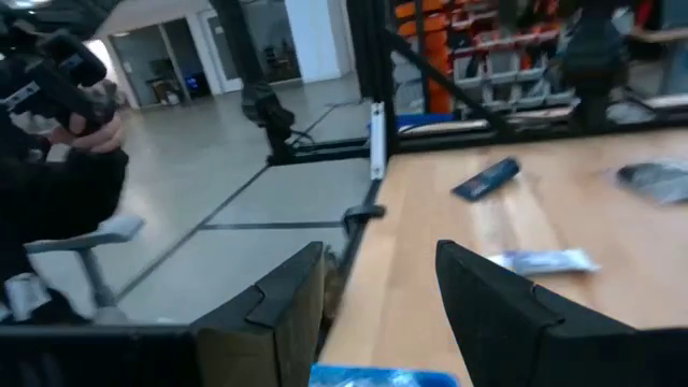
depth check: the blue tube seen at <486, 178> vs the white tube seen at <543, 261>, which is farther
The blue tube is more distant.
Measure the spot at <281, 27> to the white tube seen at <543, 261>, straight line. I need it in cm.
roughly 559 centimeters
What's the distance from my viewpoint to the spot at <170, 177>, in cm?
Depth: 357 centimeters.
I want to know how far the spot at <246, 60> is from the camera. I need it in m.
Approximately 0.65 meters.
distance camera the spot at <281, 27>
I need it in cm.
516 centimeters.
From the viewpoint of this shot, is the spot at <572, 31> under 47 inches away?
yes
